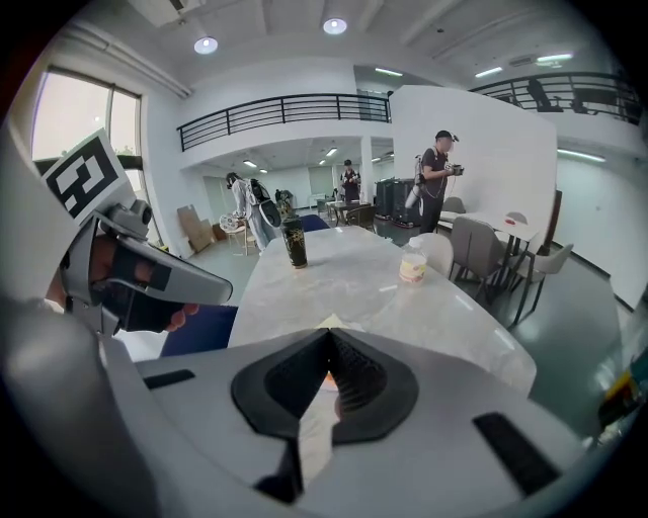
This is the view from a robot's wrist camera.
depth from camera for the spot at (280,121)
119.6 in

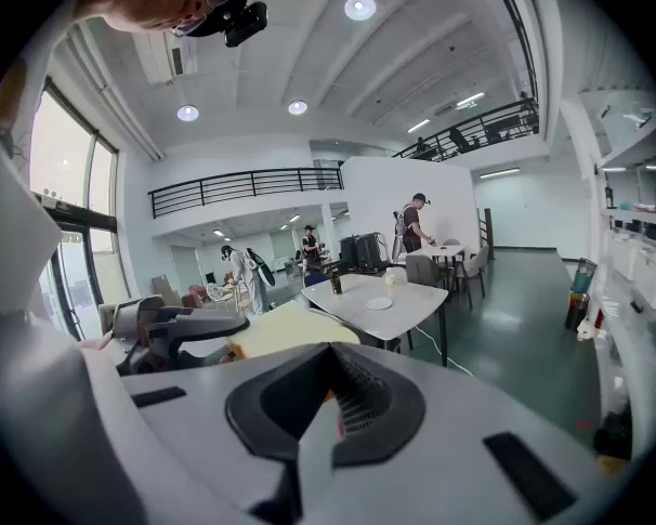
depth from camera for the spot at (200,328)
5.2 in

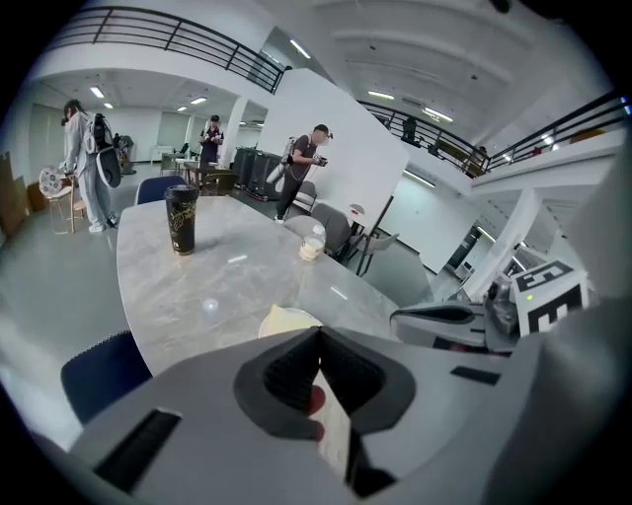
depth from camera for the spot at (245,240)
19.5 in

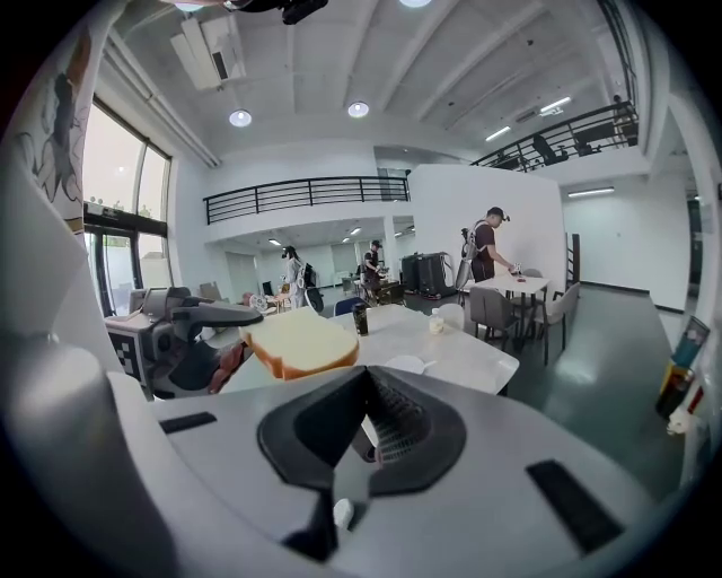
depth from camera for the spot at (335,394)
2.9 in

